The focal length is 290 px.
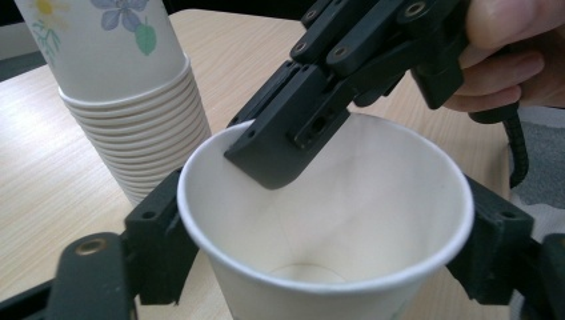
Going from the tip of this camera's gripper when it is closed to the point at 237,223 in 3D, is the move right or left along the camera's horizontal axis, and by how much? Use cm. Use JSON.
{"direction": "left", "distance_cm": 2.4}

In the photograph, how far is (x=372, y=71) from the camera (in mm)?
86

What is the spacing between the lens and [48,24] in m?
0.122

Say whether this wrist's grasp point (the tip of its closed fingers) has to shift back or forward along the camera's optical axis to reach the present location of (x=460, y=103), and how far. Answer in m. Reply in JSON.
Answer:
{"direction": "forward", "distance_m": 0.027}

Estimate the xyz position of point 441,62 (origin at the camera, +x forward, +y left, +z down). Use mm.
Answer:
(85, -47, -29)

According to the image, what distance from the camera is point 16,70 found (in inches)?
37.49

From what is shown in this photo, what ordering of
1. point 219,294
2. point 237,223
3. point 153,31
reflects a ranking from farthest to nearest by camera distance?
point 219,294
point 153,31
point 237,223

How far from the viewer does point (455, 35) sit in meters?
0.084

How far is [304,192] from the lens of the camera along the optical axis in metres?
0.104

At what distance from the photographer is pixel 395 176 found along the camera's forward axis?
0.089 metres

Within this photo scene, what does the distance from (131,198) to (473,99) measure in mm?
215

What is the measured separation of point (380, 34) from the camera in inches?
3.42

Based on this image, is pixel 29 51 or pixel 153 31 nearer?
pixel 153 31

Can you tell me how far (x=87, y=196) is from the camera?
232 mm

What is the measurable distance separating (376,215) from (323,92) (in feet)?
0.147

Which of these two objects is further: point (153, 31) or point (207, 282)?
point (207, 282)

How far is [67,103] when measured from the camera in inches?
5.97

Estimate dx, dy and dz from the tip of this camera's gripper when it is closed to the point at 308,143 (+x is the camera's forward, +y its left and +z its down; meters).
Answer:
(-0.016, 0.001, -0.013)

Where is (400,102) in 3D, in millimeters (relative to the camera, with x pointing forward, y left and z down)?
(308, -126, -62)

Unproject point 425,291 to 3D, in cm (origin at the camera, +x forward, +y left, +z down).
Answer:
(16.6, -8.2, 7.6)

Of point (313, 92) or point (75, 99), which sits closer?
point (313, 92)

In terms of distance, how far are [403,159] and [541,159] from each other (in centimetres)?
151.1

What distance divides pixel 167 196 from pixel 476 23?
9.7cm

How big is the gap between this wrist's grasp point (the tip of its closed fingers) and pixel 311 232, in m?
0.022

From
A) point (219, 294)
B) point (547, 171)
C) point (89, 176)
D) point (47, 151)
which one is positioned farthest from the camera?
point (547, 171)

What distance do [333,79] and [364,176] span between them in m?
0.034
